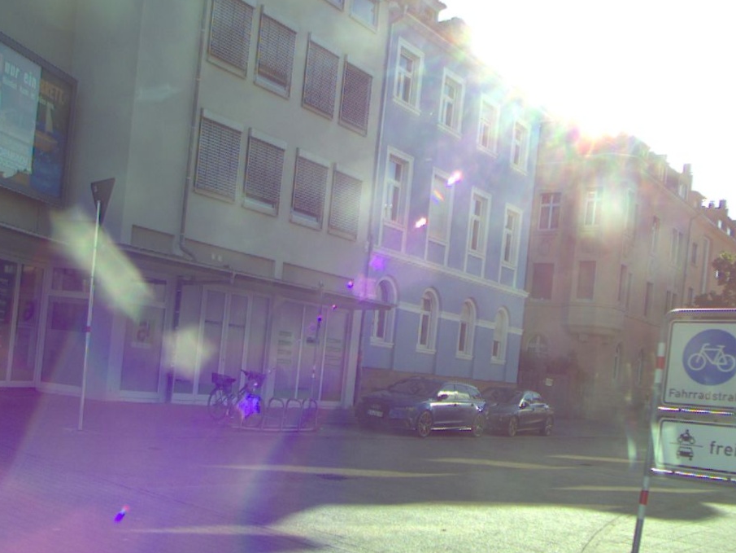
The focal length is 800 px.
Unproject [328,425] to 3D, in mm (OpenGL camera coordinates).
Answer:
(-970, -3493, -19317)

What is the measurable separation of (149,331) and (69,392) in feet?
7.39

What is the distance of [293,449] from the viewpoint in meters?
14.6

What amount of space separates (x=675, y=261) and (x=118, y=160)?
40.7 m

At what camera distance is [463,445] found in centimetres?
1985

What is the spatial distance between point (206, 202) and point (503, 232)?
1584 centimetres

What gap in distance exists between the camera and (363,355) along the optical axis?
25.0 m

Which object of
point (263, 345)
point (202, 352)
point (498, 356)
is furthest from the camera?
point (498, 356)

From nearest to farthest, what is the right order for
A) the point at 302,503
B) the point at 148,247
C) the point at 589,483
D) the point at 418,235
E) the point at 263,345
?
the point at 302,503
the point at 589,483
the point at 148,247
the point at 263,345
the point at 418,235

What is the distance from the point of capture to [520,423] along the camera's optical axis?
81.9 ft

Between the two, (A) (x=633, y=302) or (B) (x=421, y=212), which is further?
(A) (x=633, y=302)

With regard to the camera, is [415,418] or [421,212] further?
[421,212]

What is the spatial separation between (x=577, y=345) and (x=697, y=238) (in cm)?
1716

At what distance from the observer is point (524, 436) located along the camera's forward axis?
2530 cm

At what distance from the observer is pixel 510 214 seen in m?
33.7

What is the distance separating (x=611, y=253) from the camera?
135ft

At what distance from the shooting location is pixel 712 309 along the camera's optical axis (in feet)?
141

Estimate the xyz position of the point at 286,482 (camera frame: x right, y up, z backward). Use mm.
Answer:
(-1106, -2687, -10675)

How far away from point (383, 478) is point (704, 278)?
164 feet

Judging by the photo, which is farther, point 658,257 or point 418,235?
point 658,257

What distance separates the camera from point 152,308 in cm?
1842

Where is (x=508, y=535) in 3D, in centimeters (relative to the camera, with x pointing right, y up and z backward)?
(149, -264, -848)

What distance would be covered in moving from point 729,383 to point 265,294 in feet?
54.5
